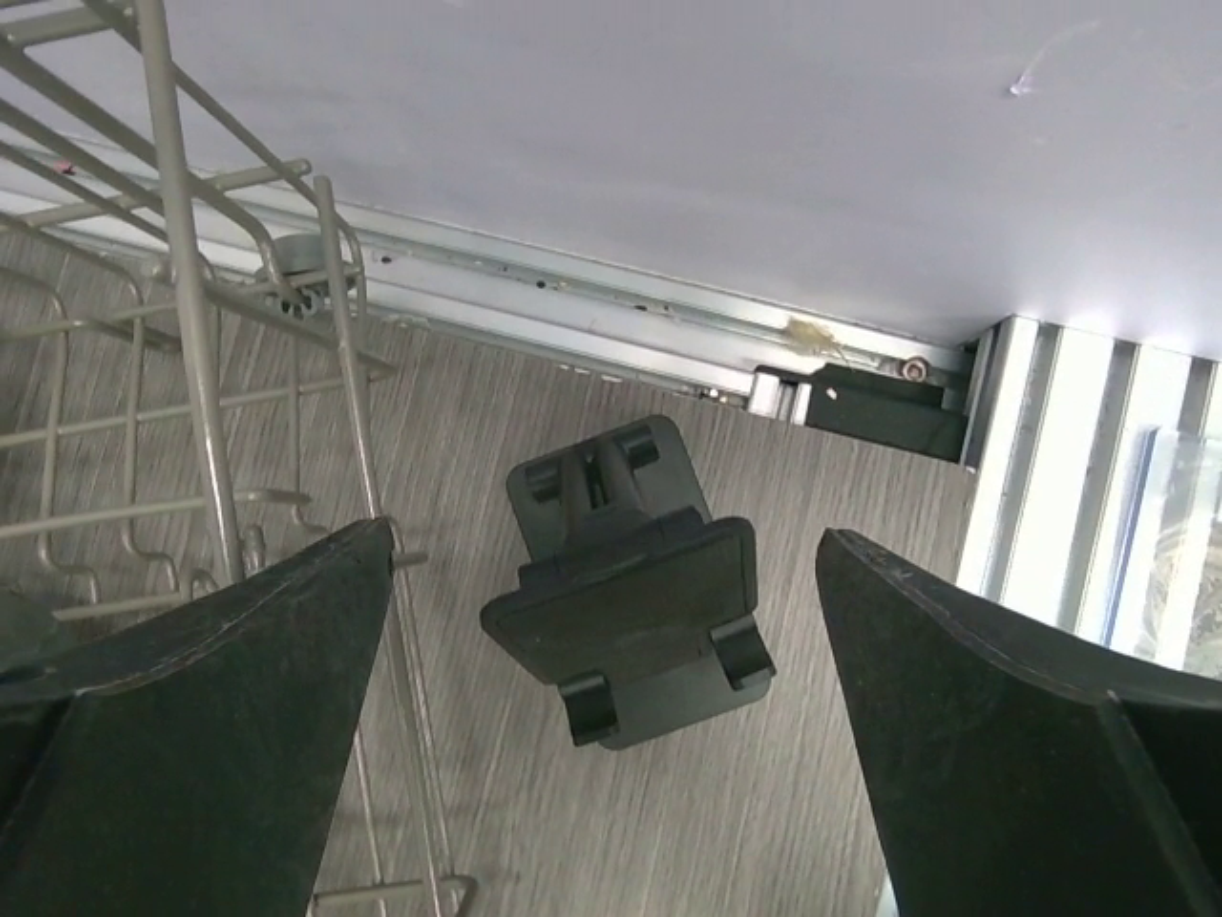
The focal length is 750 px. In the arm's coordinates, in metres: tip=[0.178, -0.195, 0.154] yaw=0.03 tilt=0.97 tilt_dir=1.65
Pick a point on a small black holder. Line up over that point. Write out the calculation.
Small black holder: pixel (629, 602)
Where the gripper would land: (612, 545)
Offset right in the picture: about 0.004 m
Offset up in the picture: about -0.015 m
Picture right, in the arm's axes = (cos(yaw), sin(yaw)) = (cos(0.03), sin(0.03)) = (1.000, 0.030)
Picture up, in the arm's axes = (-sin(yaw), cos(yaw)) = (-0.030, 1.000)
Move = offset right * picture right + offset up * picture up = 0.004 * (1.000, 0.030) + (-0.015) * (-0.030, 1.000) = (0.004, -0.015) m
Goal = tip + move = (0.178, -0.195) + (0.004, -0.015) = (0.182, -0.210) m
Length of the move = sqrt(0.004^2 + (-0.015)^2) = 0.016 m
Lined up already (within 0.02 m)? 0.016 < 0.02, so yes
